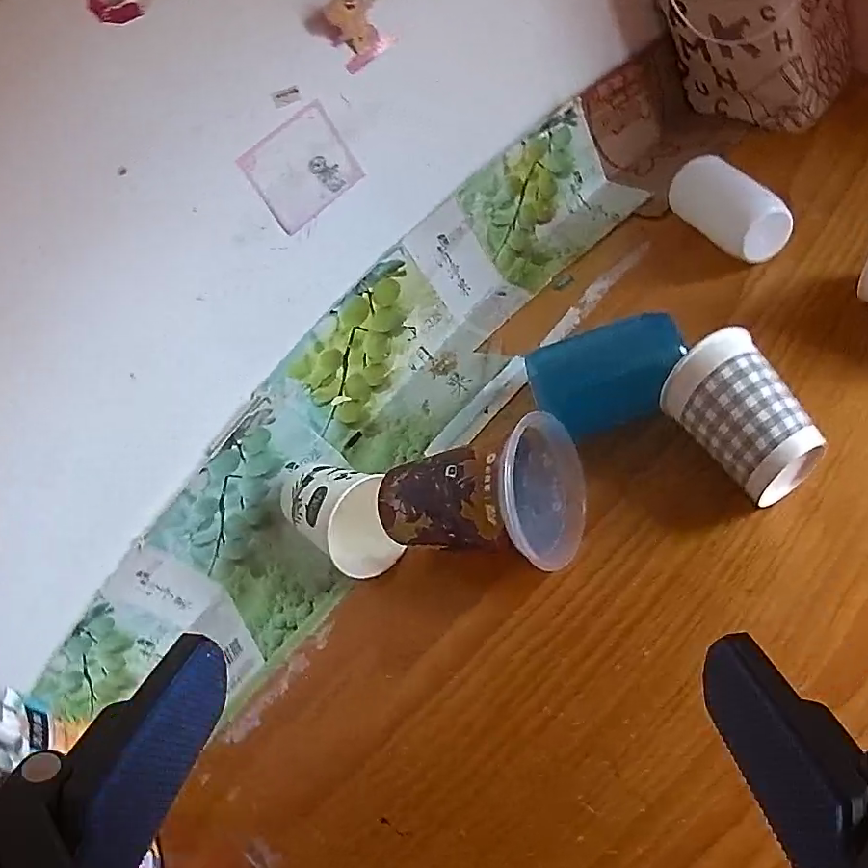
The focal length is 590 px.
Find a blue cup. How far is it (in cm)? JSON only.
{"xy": [603, 377], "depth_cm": 35.4}
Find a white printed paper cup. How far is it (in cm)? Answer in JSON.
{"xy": [342, 517], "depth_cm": 37.4}
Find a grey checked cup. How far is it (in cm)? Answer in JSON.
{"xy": [742, 410], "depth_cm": 28.7}
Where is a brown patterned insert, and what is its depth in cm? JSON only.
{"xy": [486, 496], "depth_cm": 31.6}
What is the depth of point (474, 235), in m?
0.464
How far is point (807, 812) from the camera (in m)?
0.061
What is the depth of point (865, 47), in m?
0.411
